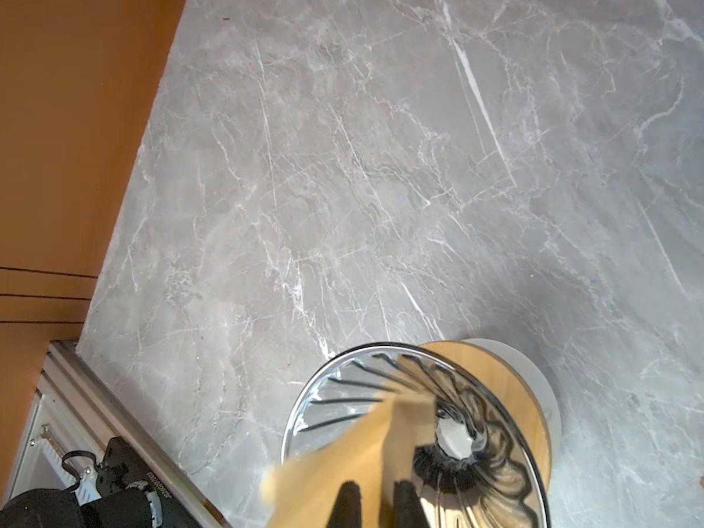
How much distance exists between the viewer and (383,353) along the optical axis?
0.154 meters

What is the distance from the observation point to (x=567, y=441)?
250mm

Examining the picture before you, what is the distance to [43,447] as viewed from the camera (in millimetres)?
599

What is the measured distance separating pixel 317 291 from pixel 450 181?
154 mm

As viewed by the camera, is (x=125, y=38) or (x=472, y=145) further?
(x=125, y=38)

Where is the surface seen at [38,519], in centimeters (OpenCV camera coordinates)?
(-27.3, 21.1, 35.9)

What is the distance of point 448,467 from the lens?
0.202 m

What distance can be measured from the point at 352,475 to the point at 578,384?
21.9 centimetres

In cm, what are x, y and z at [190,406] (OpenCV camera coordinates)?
(-17.9, 15.0, 44.9)

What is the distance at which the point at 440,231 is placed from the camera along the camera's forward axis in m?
0.317

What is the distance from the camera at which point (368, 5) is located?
386mm

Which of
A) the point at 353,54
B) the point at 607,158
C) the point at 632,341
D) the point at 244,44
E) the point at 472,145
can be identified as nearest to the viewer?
the point at 632,341

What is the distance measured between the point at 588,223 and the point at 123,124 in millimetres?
591

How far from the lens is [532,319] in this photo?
271 mm

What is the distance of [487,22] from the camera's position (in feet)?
1.045

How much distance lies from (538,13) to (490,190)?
0.132 meters

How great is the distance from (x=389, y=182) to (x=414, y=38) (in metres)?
0.124

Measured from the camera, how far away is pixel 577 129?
27.2 cm

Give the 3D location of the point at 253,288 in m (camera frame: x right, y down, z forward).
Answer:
(-0.102, 0.024, 0.420)

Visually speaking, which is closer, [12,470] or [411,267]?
[411,267]

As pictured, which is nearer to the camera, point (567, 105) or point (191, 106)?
point (567, 105)

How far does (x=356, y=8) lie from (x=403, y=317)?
0.287 meters

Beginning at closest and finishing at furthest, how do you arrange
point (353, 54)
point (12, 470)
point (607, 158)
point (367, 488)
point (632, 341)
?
point (367, 488), point (632, 341), point (607, 158), point (353, 54), point (12, 470)
